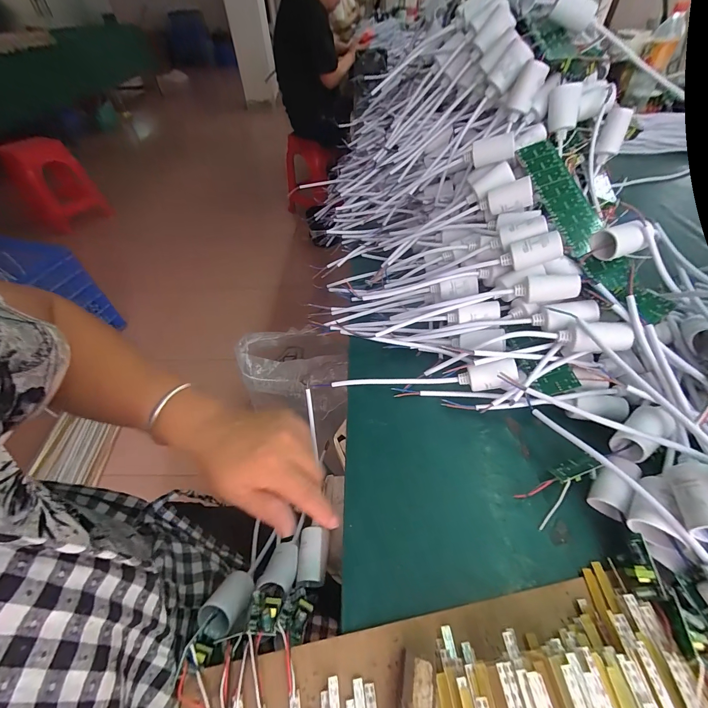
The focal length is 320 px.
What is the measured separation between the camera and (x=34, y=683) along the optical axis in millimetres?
131

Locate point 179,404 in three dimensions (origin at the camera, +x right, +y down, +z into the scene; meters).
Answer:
(-0.150, 0.043, 0.280)

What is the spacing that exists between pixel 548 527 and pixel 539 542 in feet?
0.049

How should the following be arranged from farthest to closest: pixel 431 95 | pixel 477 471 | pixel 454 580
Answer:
pixel 431 95 > pixel 477 471 > pixel 454 580

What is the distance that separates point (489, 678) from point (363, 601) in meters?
0.085

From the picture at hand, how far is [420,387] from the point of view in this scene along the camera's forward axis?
0.346 metres

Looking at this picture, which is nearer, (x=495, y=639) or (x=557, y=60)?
(x=495, y=639)

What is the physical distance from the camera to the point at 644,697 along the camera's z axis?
0.171m

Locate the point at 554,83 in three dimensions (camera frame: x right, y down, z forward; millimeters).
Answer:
(227, -306, 368)

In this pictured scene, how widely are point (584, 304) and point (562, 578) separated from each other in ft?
0.752

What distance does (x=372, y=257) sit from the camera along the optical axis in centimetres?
53.1

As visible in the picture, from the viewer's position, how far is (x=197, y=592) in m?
0.289

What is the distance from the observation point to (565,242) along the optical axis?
1.087 feet

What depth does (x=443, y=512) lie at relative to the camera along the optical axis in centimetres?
26.9

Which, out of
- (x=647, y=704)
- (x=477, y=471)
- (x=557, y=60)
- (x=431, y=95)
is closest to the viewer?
(x=647, y=704)

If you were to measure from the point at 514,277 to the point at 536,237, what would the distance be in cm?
4.1

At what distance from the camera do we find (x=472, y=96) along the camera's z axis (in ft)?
1.393

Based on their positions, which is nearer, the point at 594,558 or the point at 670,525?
the point at 670,525

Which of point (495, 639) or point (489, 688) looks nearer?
point (489, 688)

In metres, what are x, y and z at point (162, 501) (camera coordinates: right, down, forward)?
(-0.201, 0.155, 0.341)

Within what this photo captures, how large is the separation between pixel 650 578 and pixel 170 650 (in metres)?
0.315

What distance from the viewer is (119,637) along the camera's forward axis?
0.164 metres

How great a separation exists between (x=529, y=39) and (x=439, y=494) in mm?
495
